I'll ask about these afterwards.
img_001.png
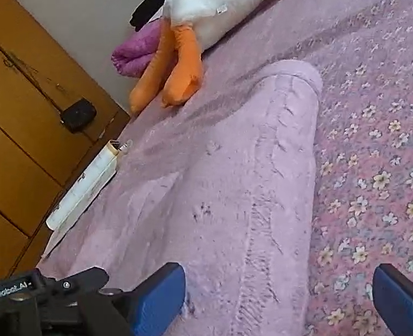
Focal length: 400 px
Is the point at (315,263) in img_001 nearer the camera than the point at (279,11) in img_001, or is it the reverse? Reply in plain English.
Between the point at (315,263) in img_001 and the point at (279,11) in img_001, the one more in the foreground is the point at (315,263) in img_001.

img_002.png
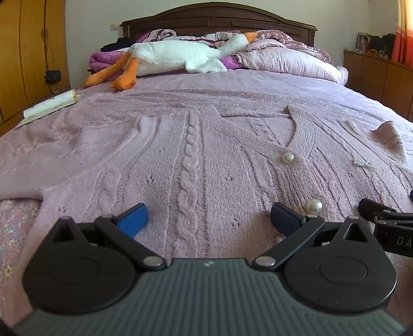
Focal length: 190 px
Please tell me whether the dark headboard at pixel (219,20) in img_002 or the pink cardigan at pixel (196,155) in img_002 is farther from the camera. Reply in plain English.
Looking at the dark headboard at pixel (219,20) in img_002 and the pink cardigan at pixel (196,155) in img_002, the one further back is the dark headboard.

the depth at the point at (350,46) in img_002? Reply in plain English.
In camera coordinates, the point at (350,46) in img_002 has a depth of 1602 mm.

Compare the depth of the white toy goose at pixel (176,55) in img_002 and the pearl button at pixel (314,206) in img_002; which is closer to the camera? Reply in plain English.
Depth-wise, of the white toy goose at pixel (176,55) in img_002 and the pearl button at pixel (314,206) in img_002, the nearer is the pearl button.

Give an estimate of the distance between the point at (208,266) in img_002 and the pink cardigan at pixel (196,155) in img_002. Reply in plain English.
The straight-line distance between the point at (208,266) in img_002 and the pink cardigan at pixel (196,155) in img_002 is 159 mm.

